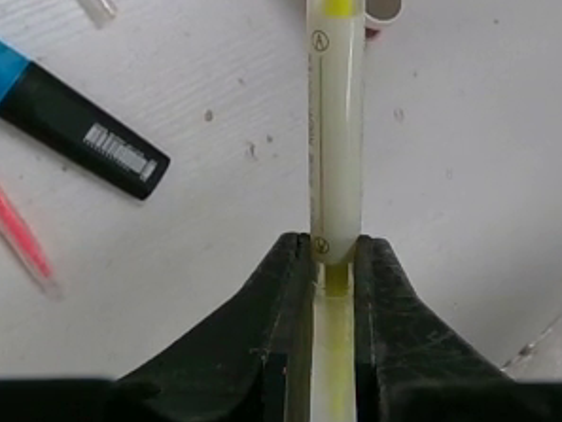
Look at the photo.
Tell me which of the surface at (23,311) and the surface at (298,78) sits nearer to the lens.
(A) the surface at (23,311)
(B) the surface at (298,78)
A
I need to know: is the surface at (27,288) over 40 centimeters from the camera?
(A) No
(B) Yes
A
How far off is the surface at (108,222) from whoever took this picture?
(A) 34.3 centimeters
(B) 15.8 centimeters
A
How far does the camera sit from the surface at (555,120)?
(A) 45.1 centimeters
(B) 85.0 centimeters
A
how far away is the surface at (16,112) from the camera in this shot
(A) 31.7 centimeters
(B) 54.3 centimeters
A
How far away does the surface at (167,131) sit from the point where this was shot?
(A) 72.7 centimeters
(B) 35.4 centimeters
B
